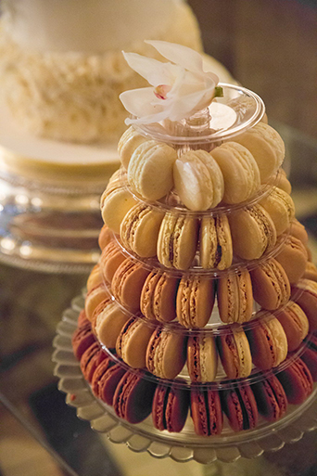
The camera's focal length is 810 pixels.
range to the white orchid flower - 60 cm
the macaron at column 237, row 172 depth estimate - 58 cm
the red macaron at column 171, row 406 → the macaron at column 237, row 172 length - 20 cm
